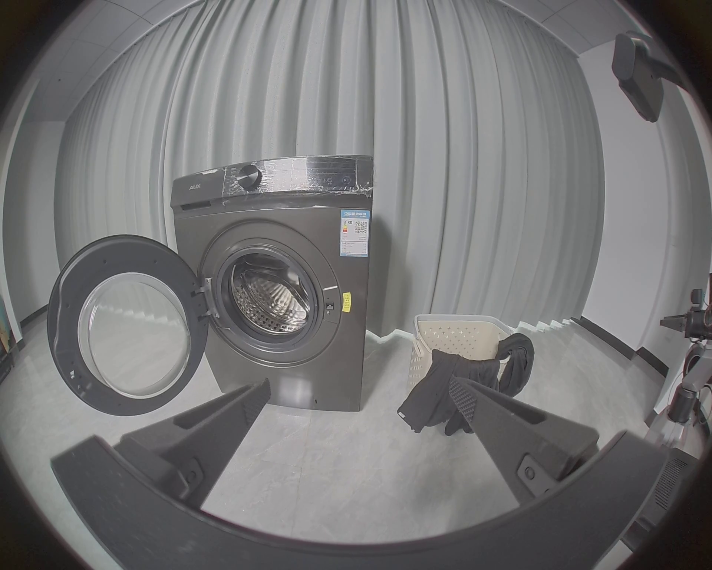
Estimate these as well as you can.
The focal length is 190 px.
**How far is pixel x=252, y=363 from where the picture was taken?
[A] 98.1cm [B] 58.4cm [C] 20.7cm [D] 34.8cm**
B

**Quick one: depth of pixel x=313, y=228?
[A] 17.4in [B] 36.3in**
A

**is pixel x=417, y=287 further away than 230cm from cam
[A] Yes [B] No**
B

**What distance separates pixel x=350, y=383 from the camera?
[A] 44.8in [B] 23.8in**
B

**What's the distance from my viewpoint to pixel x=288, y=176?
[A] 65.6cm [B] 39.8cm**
B

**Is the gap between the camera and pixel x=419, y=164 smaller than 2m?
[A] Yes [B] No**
A

